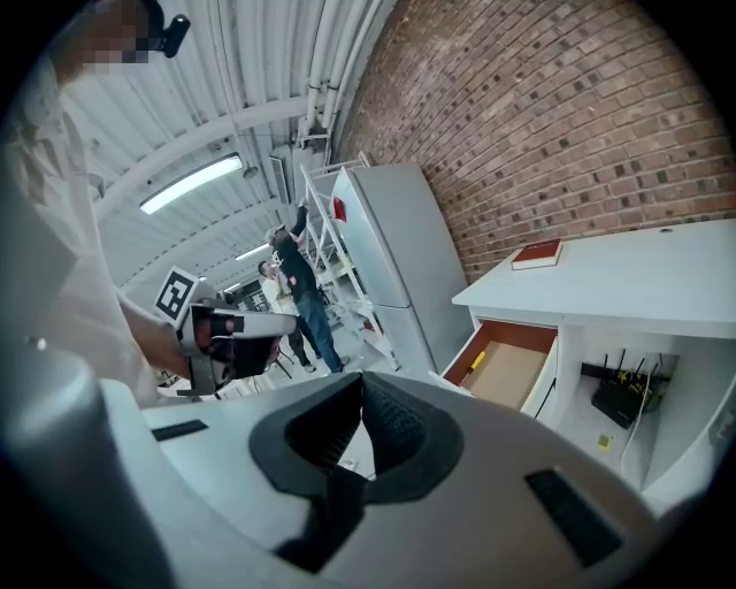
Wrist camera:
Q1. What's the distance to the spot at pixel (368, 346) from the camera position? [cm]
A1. 220.4 centimetres.

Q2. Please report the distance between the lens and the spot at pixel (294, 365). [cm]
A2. 270.2 centimetres.

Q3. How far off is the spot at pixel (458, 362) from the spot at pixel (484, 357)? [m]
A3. 0.129 metres.

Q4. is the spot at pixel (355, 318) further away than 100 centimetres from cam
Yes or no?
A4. Yes.

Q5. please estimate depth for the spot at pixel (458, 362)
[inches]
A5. 22.2 inches.

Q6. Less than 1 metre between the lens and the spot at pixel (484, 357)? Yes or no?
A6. Yes.

